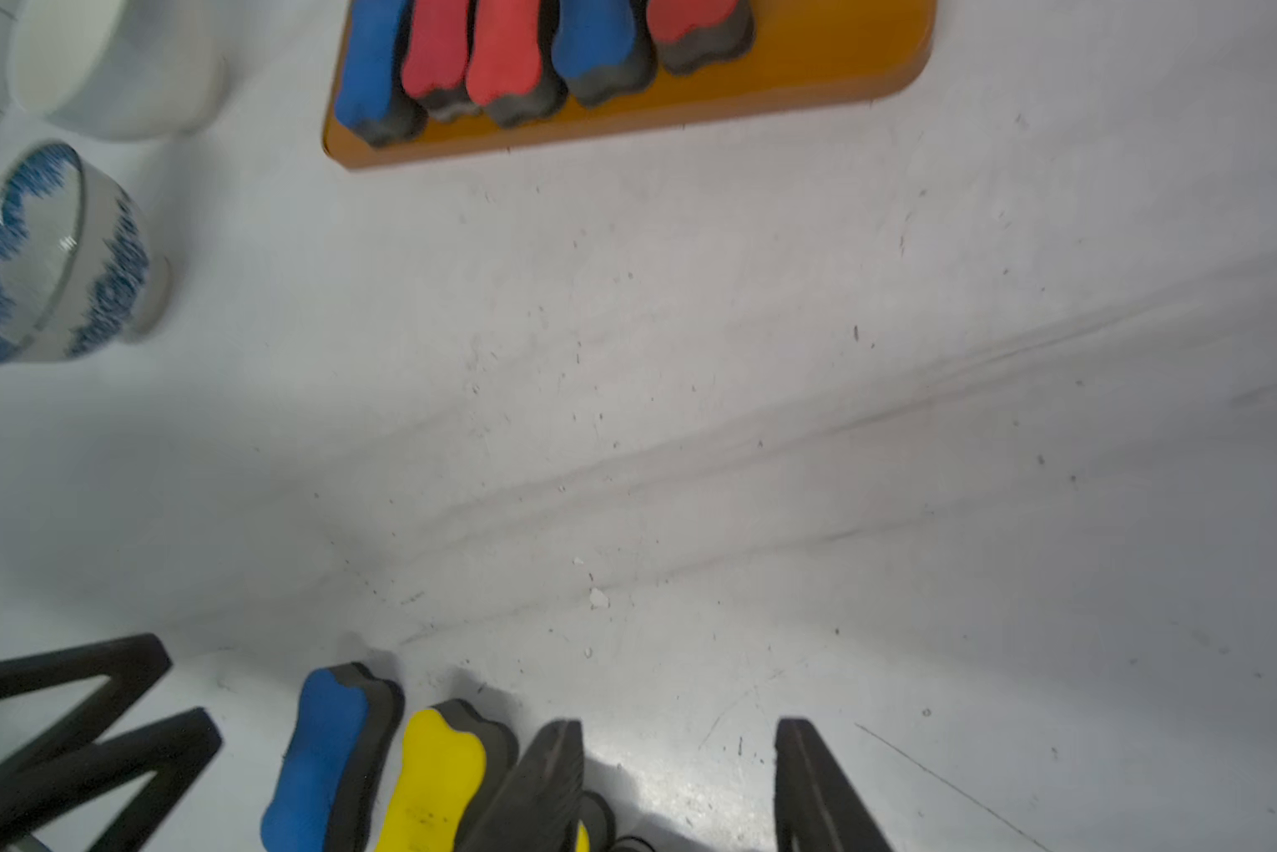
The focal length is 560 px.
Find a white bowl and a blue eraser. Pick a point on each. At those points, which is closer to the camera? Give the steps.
White bowl: at (66, 286), depth ≈ 28.5 cm
Blue eraser: at (350, 707), depth ≈ 22.0 cm
Compare the depths: 22.0 < 28.5
Answer: blue eraser
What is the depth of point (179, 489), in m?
0.312
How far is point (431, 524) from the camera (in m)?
0.245
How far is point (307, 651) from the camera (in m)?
0.258
